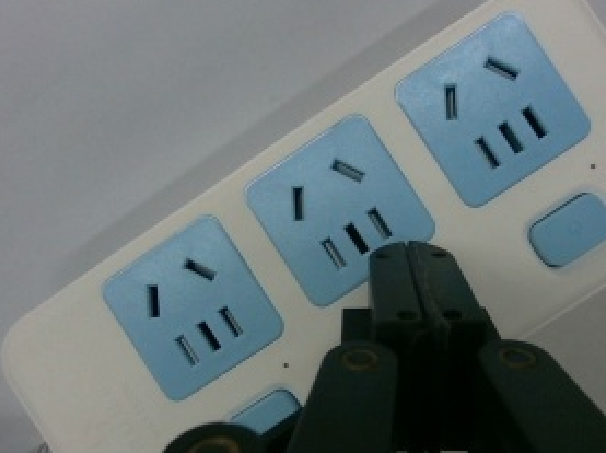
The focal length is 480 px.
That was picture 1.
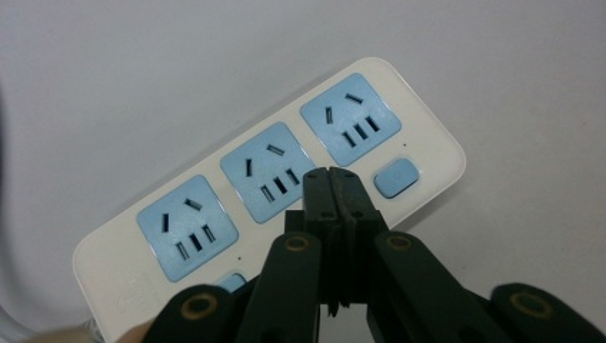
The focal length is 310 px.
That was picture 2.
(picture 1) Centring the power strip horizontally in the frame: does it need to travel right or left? left
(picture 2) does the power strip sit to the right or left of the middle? left
